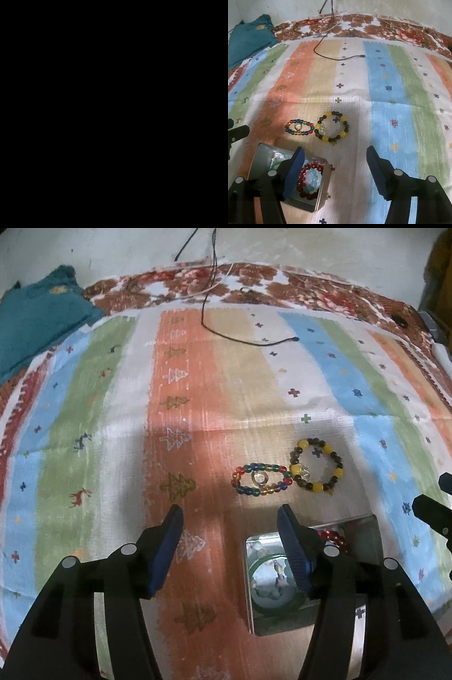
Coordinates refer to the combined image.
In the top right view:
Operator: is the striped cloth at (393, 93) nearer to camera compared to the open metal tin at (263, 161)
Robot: Nope.
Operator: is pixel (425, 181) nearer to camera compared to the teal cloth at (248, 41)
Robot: Yep.
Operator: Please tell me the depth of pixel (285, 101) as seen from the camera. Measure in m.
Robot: Estimated at 0.326 meters.
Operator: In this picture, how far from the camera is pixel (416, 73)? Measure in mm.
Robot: Approximately 381 millimeters.
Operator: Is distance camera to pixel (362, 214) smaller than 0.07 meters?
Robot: Nope.
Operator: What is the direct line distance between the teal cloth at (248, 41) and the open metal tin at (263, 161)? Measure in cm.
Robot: Close to 79.7 centimeters.
